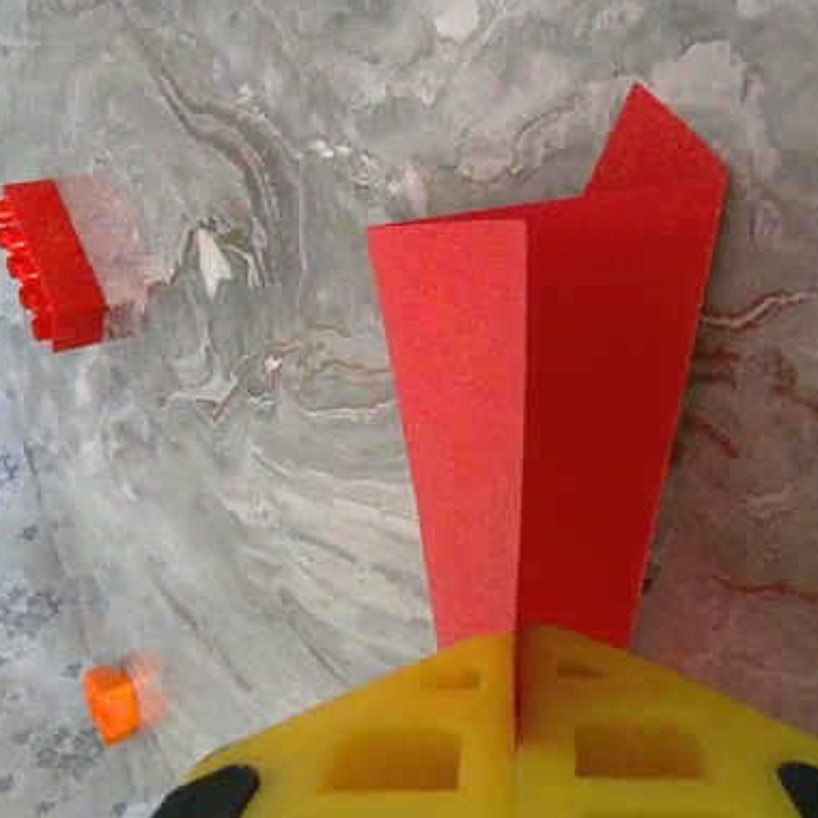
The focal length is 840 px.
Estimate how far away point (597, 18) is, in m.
0.101
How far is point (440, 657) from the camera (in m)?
0.083
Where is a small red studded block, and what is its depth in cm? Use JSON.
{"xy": [59, 289], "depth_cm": 32.0}
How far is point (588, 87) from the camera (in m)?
0.104
